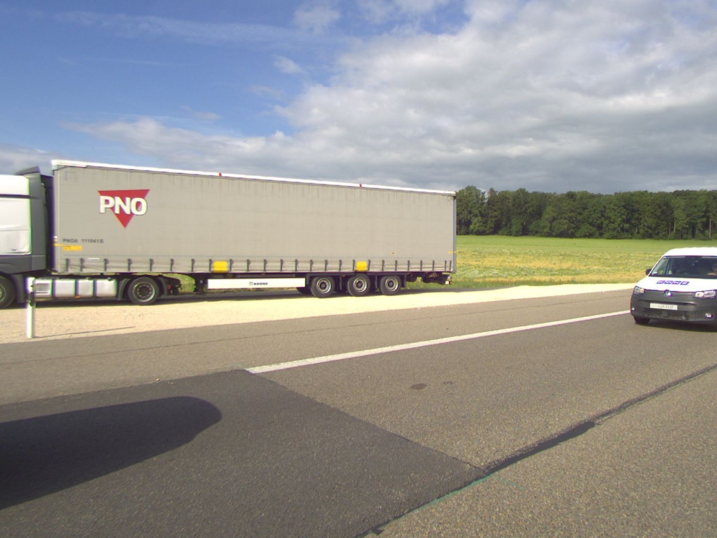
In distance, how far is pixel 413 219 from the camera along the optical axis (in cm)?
1861

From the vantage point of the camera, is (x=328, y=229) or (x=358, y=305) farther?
(x=328, y=229)

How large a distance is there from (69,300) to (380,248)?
34.5 feet

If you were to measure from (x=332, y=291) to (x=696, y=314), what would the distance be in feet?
46.0

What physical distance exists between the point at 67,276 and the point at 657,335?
1567cm

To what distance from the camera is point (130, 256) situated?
1499 centimetres

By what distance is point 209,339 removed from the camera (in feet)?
28.4

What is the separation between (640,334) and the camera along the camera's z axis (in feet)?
29.0

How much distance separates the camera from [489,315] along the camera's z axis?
472 inches

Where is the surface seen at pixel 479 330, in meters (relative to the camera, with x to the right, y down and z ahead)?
(2.45, 1.18, 9.55)

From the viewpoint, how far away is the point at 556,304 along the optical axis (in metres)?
14.7

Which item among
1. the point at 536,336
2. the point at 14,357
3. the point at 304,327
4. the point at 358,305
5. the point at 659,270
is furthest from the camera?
the point at 358,305

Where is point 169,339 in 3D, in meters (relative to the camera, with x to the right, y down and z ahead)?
(-3.32, 1.19, 8.77)

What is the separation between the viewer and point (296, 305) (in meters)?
14.7

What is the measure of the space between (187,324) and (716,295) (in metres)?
11.1

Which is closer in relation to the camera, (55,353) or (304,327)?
(55,353)

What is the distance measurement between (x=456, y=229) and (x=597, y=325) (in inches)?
382

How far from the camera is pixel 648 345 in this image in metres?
7.86

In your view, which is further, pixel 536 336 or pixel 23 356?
pixel 536 336

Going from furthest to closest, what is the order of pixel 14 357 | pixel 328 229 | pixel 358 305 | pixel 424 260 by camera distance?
pixel 424 260, pixel 328 229, pixel 358 305, pixel 14 357

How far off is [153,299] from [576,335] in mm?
13406

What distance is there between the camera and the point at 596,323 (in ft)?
34.5

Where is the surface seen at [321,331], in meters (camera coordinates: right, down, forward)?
(-0.69, 1.16, 9.40)
